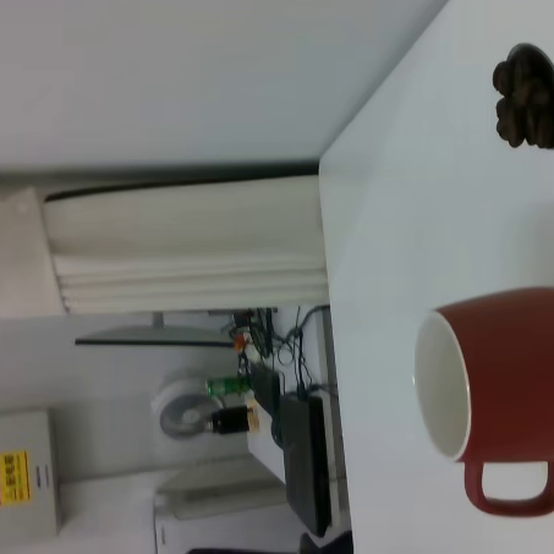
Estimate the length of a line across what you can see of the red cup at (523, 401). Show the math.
Physical size ≈ 12.4 cm
Edge pixels: (497, 294), (551, 510)
Size in pixels = √((551 - 497)² + (510 - 294)²) = 223 px
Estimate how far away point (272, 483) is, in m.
2.964
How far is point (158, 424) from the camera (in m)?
2.750
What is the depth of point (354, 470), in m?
0.901
